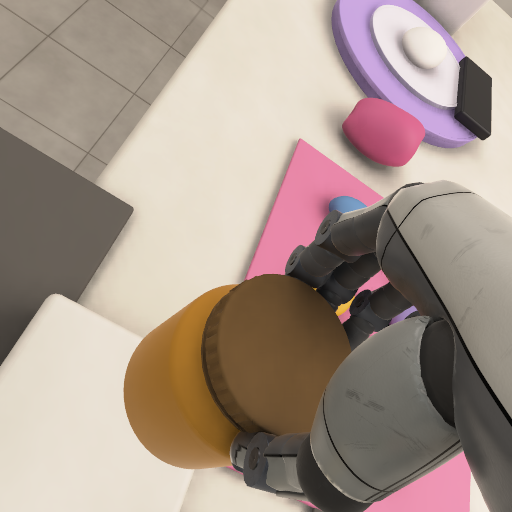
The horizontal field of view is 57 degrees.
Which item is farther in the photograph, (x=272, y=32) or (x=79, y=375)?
(x=272, y=32)

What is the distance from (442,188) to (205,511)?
0.385 meters

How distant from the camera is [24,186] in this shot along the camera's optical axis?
17.16 inches

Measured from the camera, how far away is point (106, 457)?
32.6 centimetres

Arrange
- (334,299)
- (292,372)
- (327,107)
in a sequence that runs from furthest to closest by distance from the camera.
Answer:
1. (327,107)
2. (334,299)
3. (292,372)

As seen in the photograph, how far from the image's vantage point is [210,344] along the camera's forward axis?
0.168 metres

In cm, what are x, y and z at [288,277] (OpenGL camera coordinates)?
(1.3, -0.9, -19.4)

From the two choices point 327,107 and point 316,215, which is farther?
point 327,107

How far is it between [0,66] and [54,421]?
4.367 feet

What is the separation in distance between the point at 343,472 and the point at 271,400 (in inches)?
2.41

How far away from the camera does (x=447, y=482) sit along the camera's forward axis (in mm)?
547

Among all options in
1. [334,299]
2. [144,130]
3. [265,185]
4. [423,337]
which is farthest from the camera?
[265,185]

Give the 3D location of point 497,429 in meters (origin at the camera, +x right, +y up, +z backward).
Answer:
(0.037, -0.027, -0.073)

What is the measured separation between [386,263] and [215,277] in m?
0.398

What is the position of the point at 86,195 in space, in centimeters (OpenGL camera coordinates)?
(-16.7, 6.0, -46.3)

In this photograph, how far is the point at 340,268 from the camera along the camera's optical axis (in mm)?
202

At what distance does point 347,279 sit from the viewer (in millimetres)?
201

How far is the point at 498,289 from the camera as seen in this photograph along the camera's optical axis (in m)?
0.086

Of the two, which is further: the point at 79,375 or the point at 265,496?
the point at 265,496

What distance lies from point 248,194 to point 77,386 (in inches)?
12.81

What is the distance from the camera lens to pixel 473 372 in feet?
0.263

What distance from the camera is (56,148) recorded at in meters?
1.308

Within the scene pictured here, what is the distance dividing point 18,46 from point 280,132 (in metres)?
1.117
